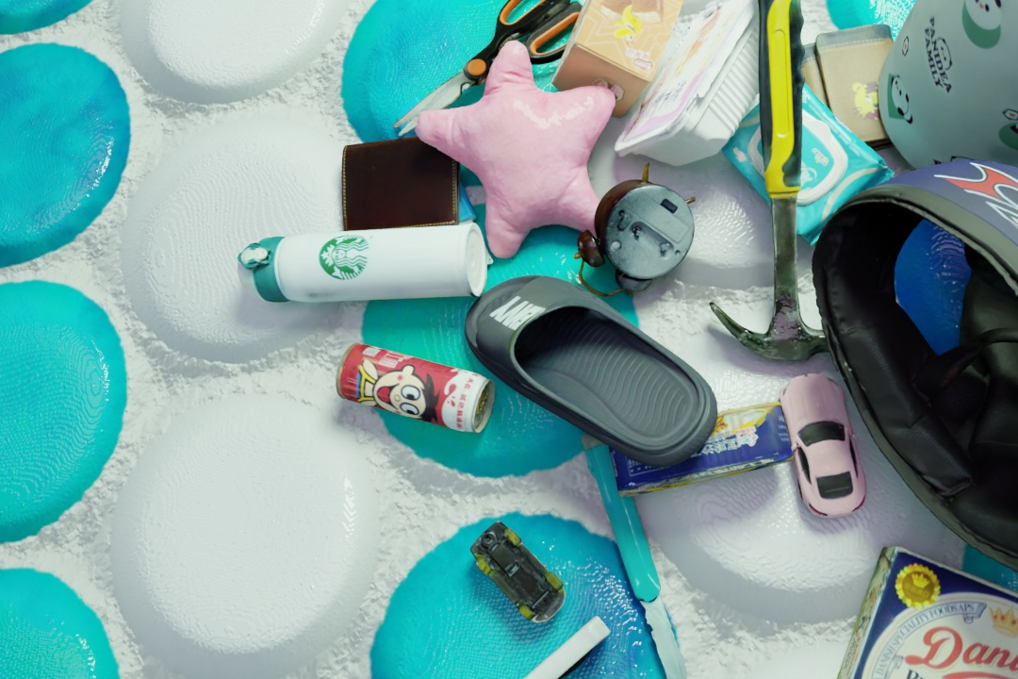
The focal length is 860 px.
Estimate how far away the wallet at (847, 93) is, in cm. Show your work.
Endpoints: (872, 24), (873, 148)
Real size ≈ 11.4 cm
Size in the image = √((873 − 872)² + (148 − 24)²) = 124 px
Distance = focal length × real size ÷ size in the image = 860 × 11.4 ÷ 124 = 79.1 cm
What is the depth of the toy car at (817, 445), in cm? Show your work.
Endpoints: (805, 375), (840, 516)
Real size ≈ 12.2 cm
Size in the image = √((840 − 805)² + (516 − 375)²) = 145 px
Distance = focal length × real size ÷ size in the image = 860 × 12.2 ÷ 145 = 72.4 cm
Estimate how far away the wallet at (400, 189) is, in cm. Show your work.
Endpoints: (341, 183), (459, 184)
Real size ≈ 11.4 cm
Size in the image = √((459 − 341)² + (184 − 183)²) = 118 px
Distance = focal length × real size ÷ size in the image = 860 × 11.4 ÷ 118 = 83.1 cm
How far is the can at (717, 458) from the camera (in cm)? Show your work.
Endpoints: (614, 469), (787, 431)
Real size ≈ 14.6 cm
Size in the image = √((787 − 614)² + (469 − 431)²) = 177 px
Distance = focal length × real size ÷ size in the image = 860 × 14.6 ÷ 177 = 70.9 cm
